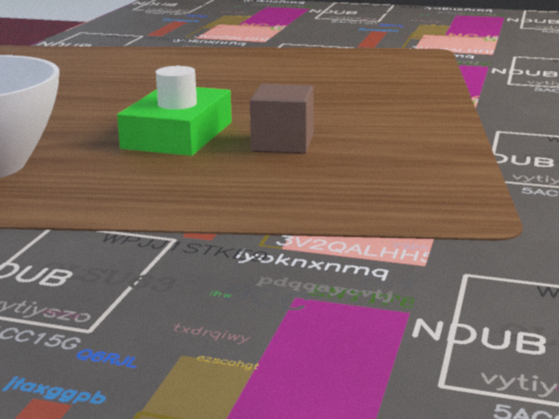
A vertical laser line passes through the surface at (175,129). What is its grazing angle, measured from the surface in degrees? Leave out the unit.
0
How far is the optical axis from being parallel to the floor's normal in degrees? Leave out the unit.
66
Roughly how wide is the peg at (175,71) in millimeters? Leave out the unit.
26
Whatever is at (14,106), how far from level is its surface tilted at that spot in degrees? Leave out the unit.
77
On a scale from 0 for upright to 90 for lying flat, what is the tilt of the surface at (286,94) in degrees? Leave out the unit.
90
